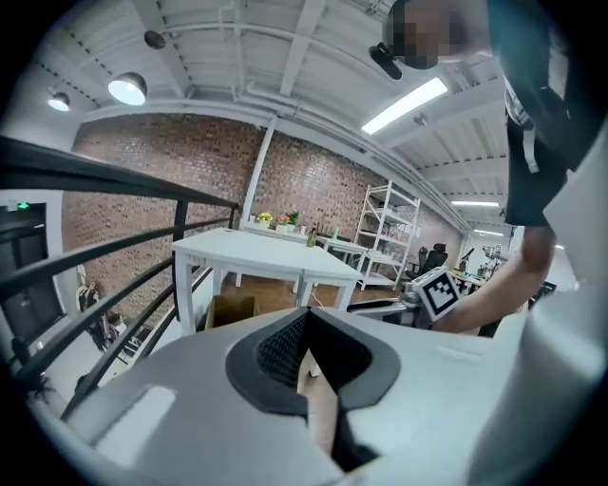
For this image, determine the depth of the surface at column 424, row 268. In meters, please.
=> 2.66 meters
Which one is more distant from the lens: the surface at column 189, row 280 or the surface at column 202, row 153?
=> the surface at column 202, row 153
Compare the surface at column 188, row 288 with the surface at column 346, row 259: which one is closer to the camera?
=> the surface at column 188, row 288
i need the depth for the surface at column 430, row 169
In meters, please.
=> 2.56 meters
